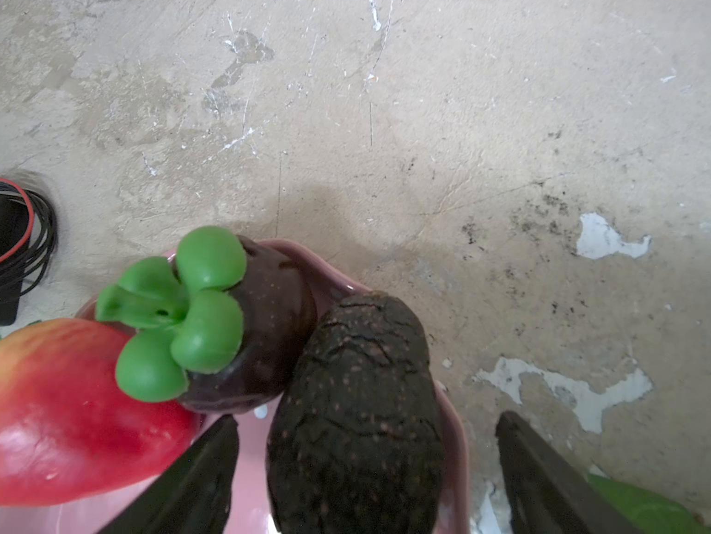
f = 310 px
Is it a move to the right to line the TCP up with the apple near 52,416?
=> no
Are my finger tips less than 0.09 meters off from the shiny-skinned mangosteen near 266,324?
=> yes
What's the hand-relative offset to the avocado near 357,412? Answer in a sentence.
=> You'd move 0.00 meters to the left, 0.02 meters up and 0.01 meters back.
From the camera, how far is the apple near 52,416? Answer in a sentence.
=> It's roughly 0.10 meters from the lens.
